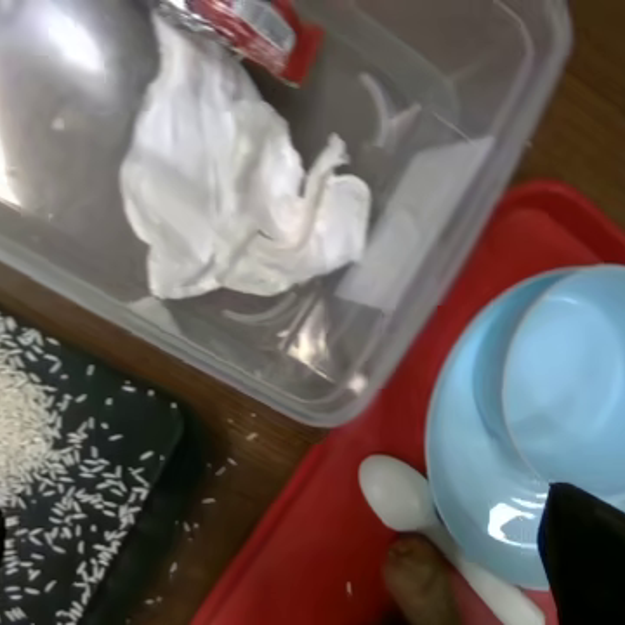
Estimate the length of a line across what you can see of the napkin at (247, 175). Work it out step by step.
Actual size ≈ 11.8 cm
Edges: (129, 150), (370, 203)
Size in pixels = √((370 - 129)² + (203 - 150)²) = 247 px
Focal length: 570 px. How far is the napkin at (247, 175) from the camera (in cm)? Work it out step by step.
Distance = focal length · actual size / size in pixels = 570 · 11.8 / 247 = 27.2 cm
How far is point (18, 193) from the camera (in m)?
0.27
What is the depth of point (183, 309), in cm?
28.1
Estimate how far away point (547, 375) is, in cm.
32.8
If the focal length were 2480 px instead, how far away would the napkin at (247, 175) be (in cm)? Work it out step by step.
Distance = focal length · actual size / size in pixels = 2480 · 11.8 / 247 = 118.5 cm
